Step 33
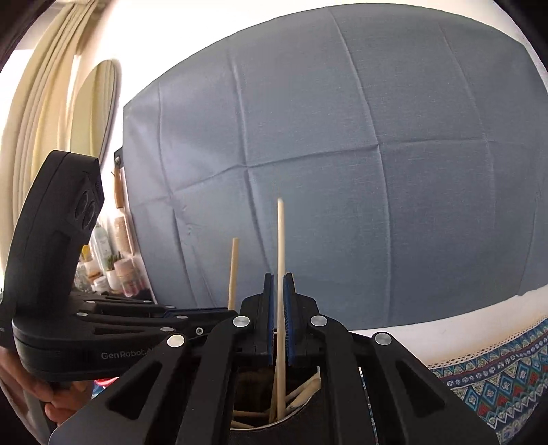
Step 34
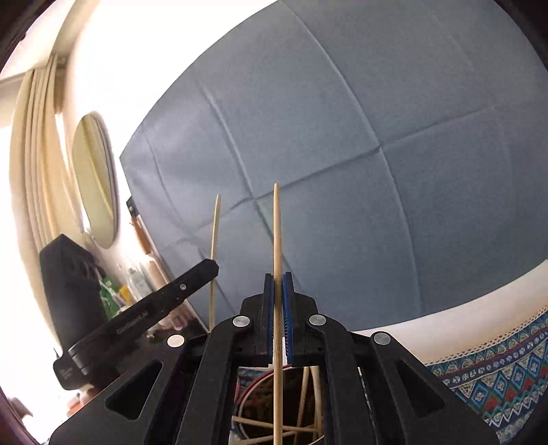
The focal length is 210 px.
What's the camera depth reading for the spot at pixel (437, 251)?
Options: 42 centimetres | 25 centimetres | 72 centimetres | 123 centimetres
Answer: 25 centimetres
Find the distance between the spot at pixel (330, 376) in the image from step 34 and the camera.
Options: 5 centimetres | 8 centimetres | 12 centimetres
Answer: 5 centimetres
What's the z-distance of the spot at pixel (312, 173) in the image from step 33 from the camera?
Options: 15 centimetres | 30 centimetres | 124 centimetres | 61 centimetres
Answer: 30 centimetres
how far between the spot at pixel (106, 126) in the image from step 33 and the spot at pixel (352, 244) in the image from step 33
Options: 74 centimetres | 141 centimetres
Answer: 74 centimetres
